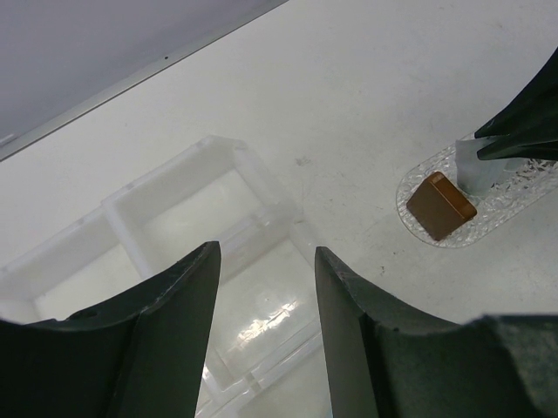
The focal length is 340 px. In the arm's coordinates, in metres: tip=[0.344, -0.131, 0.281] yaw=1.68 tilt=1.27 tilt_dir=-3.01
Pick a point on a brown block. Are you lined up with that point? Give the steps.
Brown block: at (440, 208)
Going straight down, the gripper lands at: (287, 313)
Error right in the picture ≈ 0.163 m
Error up in the picture ≈ 0.102 m
Picture right, in the arm's axes = (cos(yaw), sin(yaw)) = (cos(1.68), sin(1.68)) = (-0.109, 0.994)
Picture up, in the arm's axes = (-sin(yaw), cos(yaw)) = (-0.994, -0.109)
Move = error right × picture right + error up × picture up = 0.163 × (-0.109, 0.994) + 0.102 × (-0.994, -0.109) = (-0.119, 0.151) m
New position = tip + move = (0.344, -0.131) + (-0.119, 0.151) = (0.225, 0.020) m
Length of the move = √((-0.119)² + 0.151²) = 0.192 m
Lined up (within 0.02 m)? 0.192 ≥ 0.02, so no
